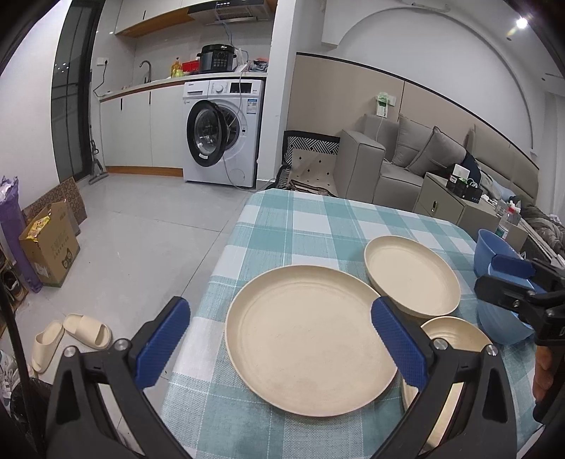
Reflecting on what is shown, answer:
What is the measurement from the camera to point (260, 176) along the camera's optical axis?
5.355 feet

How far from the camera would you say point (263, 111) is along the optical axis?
1343mm

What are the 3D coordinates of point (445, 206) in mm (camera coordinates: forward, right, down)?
(818, 790, -137)

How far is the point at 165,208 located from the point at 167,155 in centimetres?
66.6

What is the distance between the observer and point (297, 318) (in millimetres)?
246

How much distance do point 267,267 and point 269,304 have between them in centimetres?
7.2

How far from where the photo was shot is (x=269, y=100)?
1297 millimetres

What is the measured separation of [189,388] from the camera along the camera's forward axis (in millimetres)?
156

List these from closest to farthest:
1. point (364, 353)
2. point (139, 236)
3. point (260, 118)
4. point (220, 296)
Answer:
point (364, 353) < point (220, 296) < point (139, 236) < point (260, 118)

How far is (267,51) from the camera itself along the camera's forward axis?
1.482m

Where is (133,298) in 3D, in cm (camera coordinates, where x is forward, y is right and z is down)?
(70.9, -60.3, 26.0)

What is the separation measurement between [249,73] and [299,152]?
939 mm

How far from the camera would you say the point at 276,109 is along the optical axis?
1333 millimetres

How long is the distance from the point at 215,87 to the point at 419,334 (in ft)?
5.453

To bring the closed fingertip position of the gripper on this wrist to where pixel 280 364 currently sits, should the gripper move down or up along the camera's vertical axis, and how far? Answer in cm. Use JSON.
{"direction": "down", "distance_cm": 9.9}

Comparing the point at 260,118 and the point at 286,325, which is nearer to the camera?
the point at 286,325

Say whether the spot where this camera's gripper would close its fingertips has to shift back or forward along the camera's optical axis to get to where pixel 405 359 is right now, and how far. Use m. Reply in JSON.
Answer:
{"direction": "back", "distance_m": 0.063}

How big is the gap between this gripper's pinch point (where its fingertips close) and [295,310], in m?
0.138

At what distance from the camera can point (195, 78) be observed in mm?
1230

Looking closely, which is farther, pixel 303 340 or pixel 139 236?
pixel 139 236

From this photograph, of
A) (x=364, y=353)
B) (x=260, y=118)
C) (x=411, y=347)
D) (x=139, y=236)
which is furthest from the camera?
(x=260, y=118)

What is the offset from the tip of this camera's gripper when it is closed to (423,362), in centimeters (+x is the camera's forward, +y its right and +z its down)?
(-7.5, 5.2, 1.2)

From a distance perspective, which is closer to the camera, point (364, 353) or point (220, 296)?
point (364, 353)

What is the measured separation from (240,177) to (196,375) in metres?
1.557

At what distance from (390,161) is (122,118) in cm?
254.6

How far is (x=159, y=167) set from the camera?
5.674 feet

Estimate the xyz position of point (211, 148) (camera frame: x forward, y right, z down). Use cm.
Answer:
(139.4, -48.9, -60.8)
